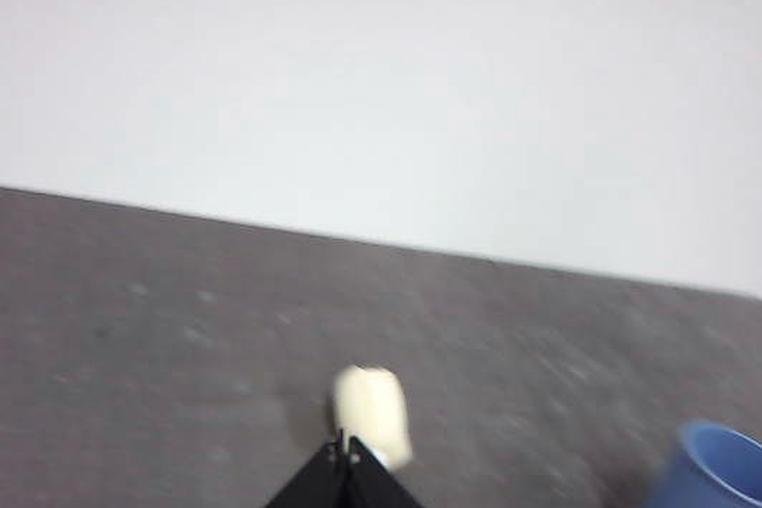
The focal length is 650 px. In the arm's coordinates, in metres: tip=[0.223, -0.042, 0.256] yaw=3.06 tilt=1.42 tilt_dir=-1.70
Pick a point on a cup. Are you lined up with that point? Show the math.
Cup: at (715, 502)
Spot straight below the gripper: below the image
Offset right in the image: about 0.284 m
Offset up in the image: about 0.204 m
Image right, in the arm's axes = (cos(yaw), sin(yaw)) = (cos(3.06), sin(3.06)) = (-0.997, 0.082)
Image up, in the arm's axes = (-sin(yaw), cos(yaw)) = (-0.082, -0.997)
Move = offset right * image right + offset up * image up = 0.284 * (-0.997, 0.082) + 0.204 * (-0.082, -0.997) = (-0.300, -0.180) m
Target = tip + move = (0.223, -0.042) + (-0.300, -0.180) = (-0.077, -0.222) m
Length of the move = sqrt((-0.300)^2 + (-0.180)^2) = 0.350 m
Lined up (within 0.02 m)? 0.350 >= 0.02, so no
